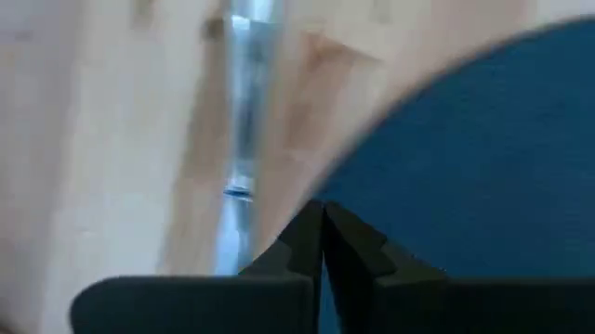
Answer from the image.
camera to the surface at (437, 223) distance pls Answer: About 16.2 centimeters.
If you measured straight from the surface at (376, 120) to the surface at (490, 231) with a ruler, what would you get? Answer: About 9.3 centimeters.
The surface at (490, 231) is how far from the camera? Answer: About 16.6 centimeters.
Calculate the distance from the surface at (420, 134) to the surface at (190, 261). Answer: About 13.6 centimeters.
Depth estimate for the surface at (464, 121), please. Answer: About 14.8 centimeters.
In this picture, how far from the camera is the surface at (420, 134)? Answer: About 14.8 centimeters.
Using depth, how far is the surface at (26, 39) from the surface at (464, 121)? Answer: About 20.2 centimeters.
